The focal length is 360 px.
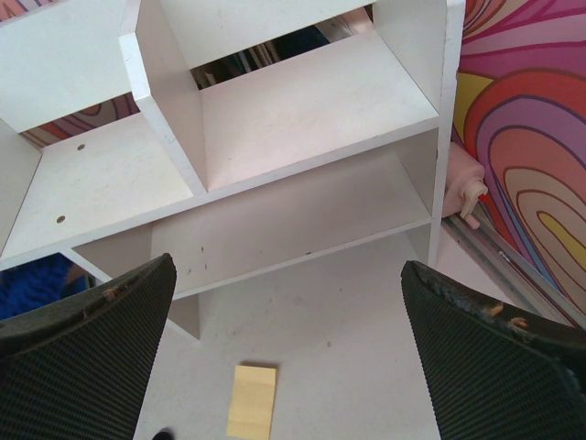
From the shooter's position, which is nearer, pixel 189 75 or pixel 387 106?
pixel 387 106

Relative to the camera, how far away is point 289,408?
0.407 metres

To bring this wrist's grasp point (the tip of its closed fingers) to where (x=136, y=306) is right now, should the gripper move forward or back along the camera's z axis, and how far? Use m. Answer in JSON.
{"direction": "back", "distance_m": 0.036}

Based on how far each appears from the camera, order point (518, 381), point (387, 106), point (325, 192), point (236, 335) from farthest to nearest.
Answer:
point (236, 335)
point (325, 192)
point (387, 106)
point (518, 381)

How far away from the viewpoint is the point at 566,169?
339mm

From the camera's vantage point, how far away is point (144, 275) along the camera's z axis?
0.395ft

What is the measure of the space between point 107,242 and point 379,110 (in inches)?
10.84

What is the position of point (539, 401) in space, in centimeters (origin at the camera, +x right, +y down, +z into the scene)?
(4.7, 3.3, 6.8)

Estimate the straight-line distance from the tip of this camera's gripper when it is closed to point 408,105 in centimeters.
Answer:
18.9

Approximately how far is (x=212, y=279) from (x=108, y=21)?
25.0cm

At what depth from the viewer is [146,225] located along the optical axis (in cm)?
43.5

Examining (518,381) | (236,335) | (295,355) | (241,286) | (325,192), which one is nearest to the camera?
(518,381)

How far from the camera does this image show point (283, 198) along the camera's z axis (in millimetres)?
425

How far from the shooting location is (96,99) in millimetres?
345

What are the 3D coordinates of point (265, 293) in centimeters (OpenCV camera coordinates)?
(-3.6, 9.6, 50.0)

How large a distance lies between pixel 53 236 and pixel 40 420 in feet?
0.882

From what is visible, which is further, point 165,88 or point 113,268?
point 113,268

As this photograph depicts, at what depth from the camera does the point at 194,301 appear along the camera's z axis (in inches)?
19.98

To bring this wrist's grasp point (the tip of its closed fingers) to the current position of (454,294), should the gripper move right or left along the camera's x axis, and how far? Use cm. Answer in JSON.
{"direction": "right", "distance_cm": 4.9}

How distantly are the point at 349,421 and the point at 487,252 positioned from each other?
0.279 m

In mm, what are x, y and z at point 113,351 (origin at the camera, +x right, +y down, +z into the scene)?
(-49, 35, 100)

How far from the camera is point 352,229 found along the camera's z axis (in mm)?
377

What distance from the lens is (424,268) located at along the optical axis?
131mm

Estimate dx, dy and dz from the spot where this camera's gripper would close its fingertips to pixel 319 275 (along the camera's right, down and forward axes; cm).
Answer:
(3.8, 5.3, 34.5)

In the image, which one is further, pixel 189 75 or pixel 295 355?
pixel 295 355

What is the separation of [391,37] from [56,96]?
1.015ft

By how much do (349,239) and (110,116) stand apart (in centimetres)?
56.6
